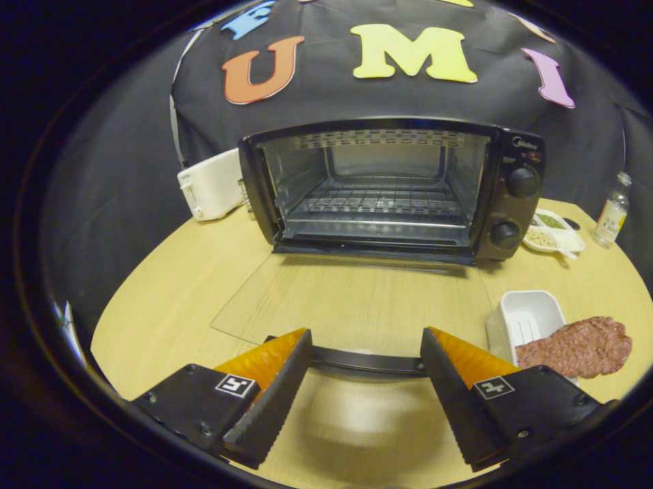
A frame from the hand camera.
> In this image, which is closer: the point at (x=299, y=344) or the point at (x=472, y=233)?
A. the point at (x=472, y=233) B. the point at (x=299, y=344)
B. the point at (x=299, y=344)
> From where this photo was taken, how far away is the point at (x=514, y=270)?
A. 7.4 cm B. 12.7 cm C. 22.0 cm D. 4.3 cm
C. 22.0 cm
> Camera distance of the point at (x=381, y=176)?
A. 74.2 cm B. 42.8 cm
B. 42.8 cm
> Checking: how far is the point at (x=352, y=234) from my camera right now?
A. 29.5 cm B. 13.5 cm C. 64.2 cm
A. 29.5 cm
> does the point at (x=304, y=229) sit further than 22 cm away from the lens
A. No B. Yes
B. Yes
> what is distance of the point at (x=262, y=189) to the camera
A. 15.7 cm B. 45.8 cm C. 26.8 cm
C. 26.8 cm
